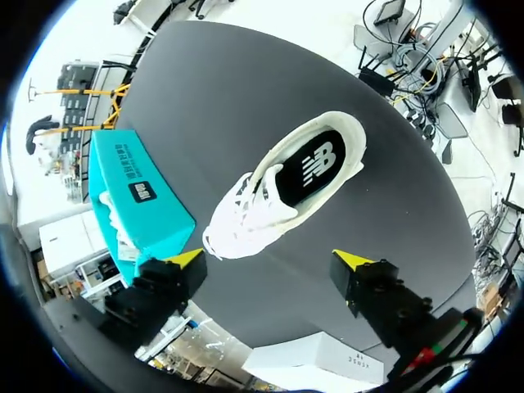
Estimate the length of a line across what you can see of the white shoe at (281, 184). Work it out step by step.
Physical size ≈ 7.6 cm
Edge pixels: (260, 161), (311, 215)
Size in the image = √((311 − 260)² + (215 − 161)²) = 74 px
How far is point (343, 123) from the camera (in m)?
0.142
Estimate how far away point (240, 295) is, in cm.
35.7
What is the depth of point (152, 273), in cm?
6.0
